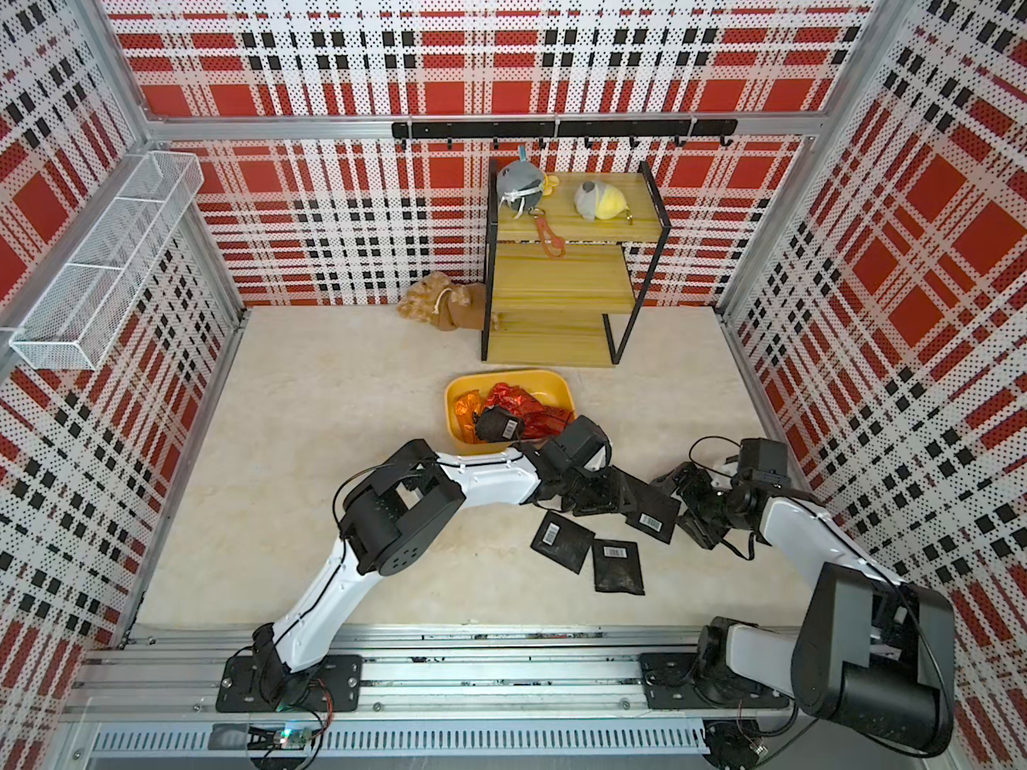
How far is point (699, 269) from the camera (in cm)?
120.4
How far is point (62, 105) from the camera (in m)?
0.749
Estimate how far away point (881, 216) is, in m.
0.830
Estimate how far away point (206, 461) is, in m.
0.996
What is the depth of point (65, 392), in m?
0.748
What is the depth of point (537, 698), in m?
0.743
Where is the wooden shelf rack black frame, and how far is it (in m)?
(567, 254), 0.847 m
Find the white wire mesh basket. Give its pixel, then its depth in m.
(74, 324), 0.697 m
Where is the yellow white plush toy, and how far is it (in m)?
(595, 199), 0.866 m
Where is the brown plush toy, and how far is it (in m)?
(450, 306), 1.111 m
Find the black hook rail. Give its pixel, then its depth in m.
(404, 128), 0.898 m
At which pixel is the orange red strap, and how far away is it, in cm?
(556, 246), 86.1 cm
